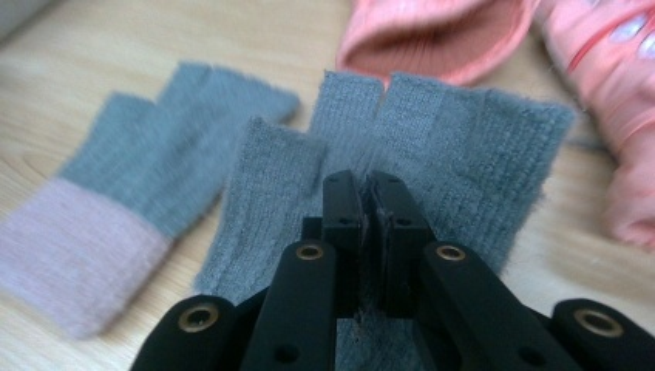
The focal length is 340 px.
The spot at pixel [618, 255] lies at roughly 0.14 meters from the camera.
The 3D distance between the grey knit glove at pixel [431, 146] and the spot at pixel [178, 211] comes to 0.12 meters.
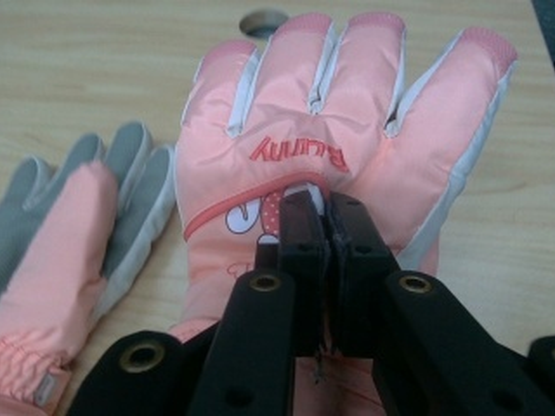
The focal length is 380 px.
The pink glove at pixel [330, 130] lies at roughly 0.12 meters from the camera.
The 3D distance between the spot at pixel [394, 200] and the pink glove at pixel [330, 130] comes to 0.03 meters.
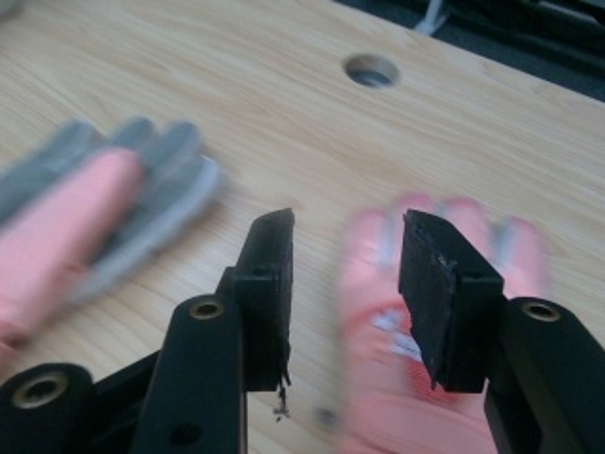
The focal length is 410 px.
The spot at pixel [564, 233] lies at roughly 0.27 meters from the camera.
The 3D distance between the grey-fingered glove at pixel [50, 227] and the blurred pink glove at pixel [520, 256] comes to 0.23 meters.
